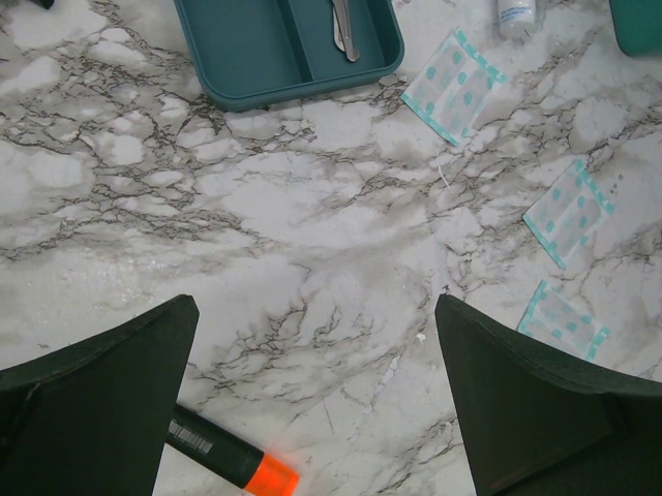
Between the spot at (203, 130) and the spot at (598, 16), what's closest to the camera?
the spot at (203, 130)
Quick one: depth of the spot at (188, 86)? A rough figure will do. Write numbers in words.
twenty-nine centimetres
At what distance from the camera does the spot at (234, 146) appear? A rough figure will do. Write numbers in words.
thirty centimetres
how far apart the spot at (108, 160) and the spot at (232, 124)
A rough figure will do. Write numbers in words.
nine centimetres
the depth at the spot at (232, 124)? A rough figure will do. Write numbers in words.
thirty centimetres
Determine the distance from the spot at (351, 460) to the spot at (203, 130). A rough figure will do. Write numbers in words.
twenty-seven centimetres
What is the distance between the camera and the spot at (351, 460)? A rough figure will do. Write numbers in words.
thirty-one centimetres
